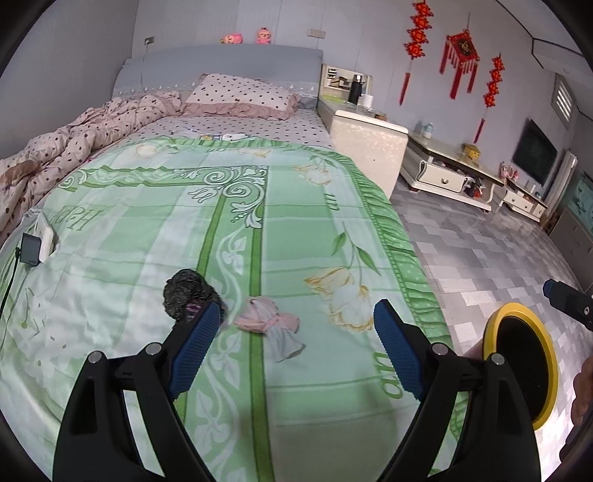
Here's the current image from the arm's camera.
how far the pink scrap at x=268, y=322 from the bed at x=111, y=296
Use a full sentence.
A string stretched from the pink scrap at x=268, y=322 to the bed at x=111, y=296 would measure 0.245 meters.

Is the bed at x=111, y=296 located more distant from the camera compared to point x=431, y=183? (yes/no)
no

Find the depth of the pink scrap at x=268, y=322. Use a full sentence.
The distance between the lens and the pink scrap at x=268, y=322 is 0.249 meters.

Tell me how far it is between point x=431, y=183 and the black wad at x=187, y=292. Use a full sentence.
Point x=431, y=183 and the black wad at x=187, y=292 are 2.152 meters apart.

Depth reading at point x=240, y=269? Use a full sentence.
Relative to the camera, point x=240, y=269 sits at a depth of 0.334 meters.

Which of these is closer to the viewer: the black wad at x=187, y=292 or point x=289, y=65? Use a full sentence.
Between the black wad at x=187, y=292 and point x=289, y=65, the one that comes first in depth is the black wad at x=187, y=292.

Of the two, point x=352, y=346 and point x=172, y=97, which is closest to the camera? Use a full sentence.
Comparing how far point x=352, y=346 and point x=172, y=97 are from the camera, the nearer is point x=352, y=346.

